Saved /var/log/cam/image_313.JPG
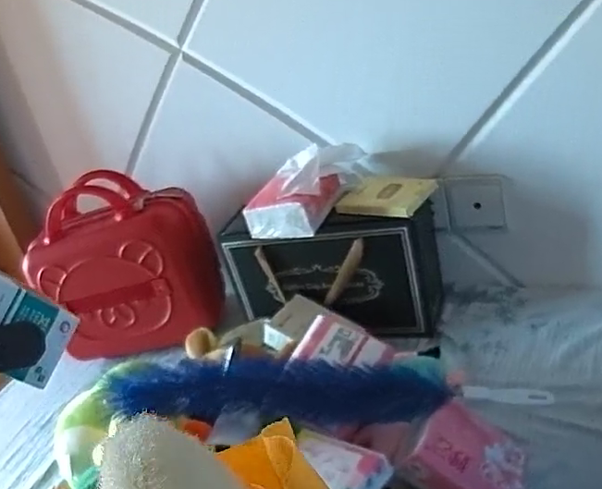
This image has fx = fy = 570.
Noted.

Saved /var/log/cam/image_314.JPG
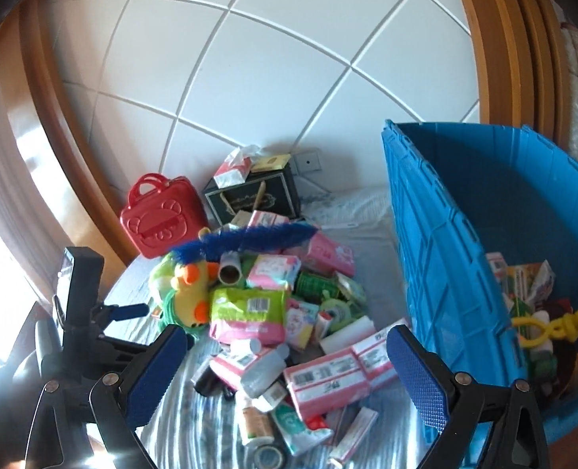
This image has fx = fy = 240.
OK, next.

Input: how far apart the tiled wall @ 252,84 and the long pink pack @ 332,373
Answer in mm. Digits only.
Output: 792
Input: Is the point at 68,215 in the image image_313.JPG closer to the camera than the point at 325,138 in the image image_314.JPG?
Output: no
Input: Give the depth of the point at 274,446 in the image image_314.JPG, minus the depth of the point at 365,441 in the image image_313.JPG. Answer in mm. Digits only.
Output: -194
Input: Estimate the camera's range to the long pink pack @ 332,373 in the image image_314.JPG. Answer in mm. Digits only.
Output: 325
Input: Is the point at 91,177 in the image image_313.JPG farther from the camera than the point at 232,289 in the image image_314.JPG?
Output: yes
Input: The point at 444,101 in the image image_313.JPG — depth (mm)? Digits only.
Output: 736
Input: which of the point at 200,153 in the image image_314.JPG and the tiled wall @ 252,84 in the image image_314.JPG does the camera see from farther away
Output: point at 200,153 in the image image_314.JPG
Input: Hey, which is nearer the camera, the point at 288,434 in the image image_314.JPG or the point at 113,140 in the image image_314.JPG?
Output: point at 288,434 in the image image_314.JPG
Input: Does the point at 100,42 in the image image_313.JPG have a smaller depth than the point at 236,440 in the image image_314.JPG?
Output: no
